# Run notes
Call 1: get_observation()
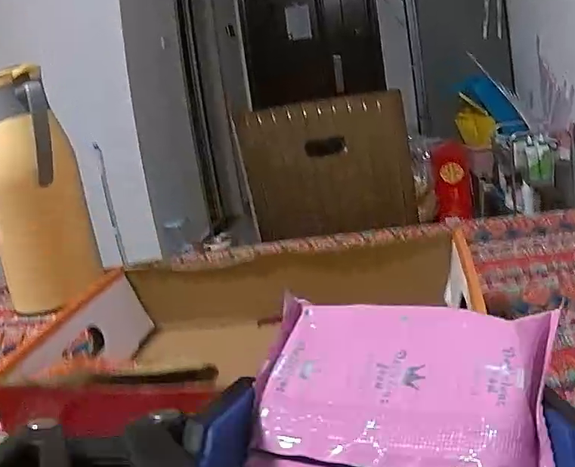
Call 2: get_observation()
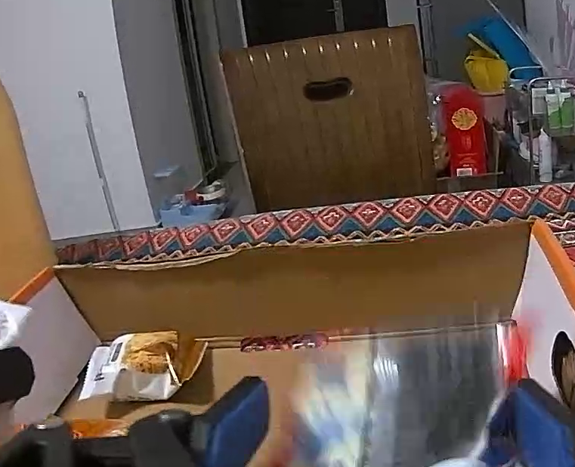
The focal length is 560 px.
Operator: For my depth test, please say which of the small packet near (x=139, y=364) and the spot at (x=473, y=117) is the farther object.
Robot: Looks like the spot at (x=473, y=117).
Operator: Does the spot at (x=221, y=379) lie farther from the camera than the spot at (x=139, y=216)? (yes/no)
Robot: No
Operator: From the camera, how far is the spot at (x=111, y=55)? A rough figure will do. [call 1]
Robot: The camera is 2.7 m from the spot at (x=111, y=55).
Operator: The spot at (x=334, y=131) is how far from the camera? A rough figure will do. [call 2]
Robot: I'd say 1.1 m.
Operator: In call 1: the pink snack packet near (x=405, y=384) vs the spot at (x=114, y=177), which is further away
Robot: The spot at (x=114, y=177) is more distant.
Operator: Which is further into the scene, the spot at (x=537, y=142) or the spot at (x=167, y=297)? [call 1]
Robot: The spot at (x=537, y=142), I'd say.
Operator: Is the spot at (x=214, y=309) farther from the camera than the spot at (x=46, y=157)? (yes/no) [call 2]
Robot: No
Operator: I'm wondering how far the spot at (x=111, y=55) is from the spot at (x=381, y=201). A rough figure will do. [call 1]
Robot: Roughly 2.0 m in a straight line.
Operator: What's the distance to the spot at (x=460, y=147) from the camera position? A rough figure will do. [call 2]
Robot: That's 1.7 m.
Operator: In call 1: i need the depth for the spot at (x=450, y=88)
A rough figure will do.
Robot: The depth is 2.9 m.
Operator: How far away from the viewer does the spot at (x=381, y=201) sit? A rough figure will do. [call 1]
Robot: The spot at (x=381, y=201) sits about 1.2 m away.
